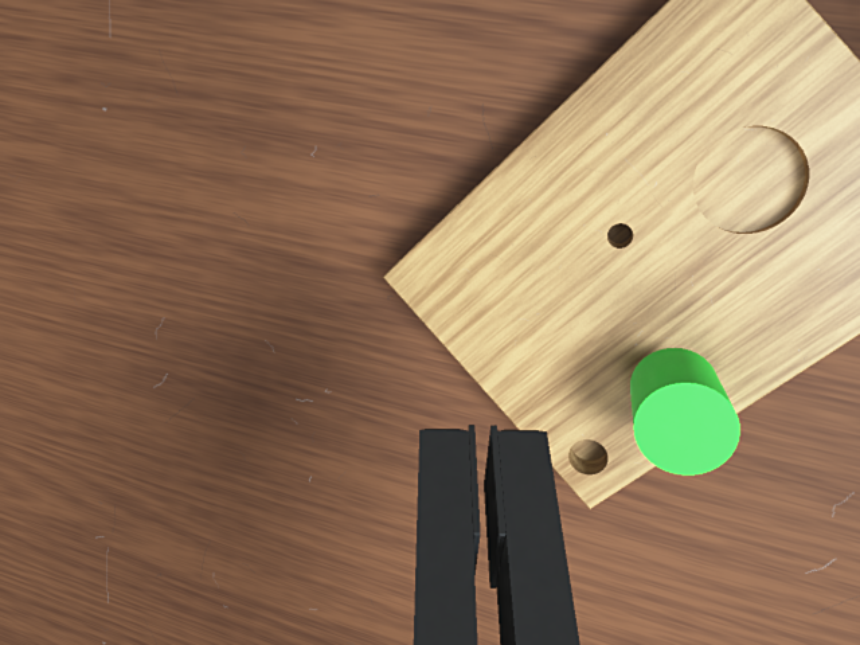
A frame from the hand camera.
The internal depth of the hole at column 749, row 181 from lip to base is 0.2 in.
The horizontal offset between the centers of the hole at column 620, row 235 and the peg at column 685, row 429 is 2.4 in.
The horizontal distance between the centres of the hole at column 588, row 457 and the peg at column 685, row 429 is 1.7 in.
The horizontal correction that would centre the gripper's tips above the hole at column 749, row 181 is 3.3 in.
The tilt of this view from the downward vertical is 21°.
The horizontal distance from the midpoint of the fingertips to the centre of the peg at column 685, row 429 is 2.2 in.
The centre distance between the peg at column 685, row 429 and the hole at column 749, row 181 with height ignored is 3.0 in.
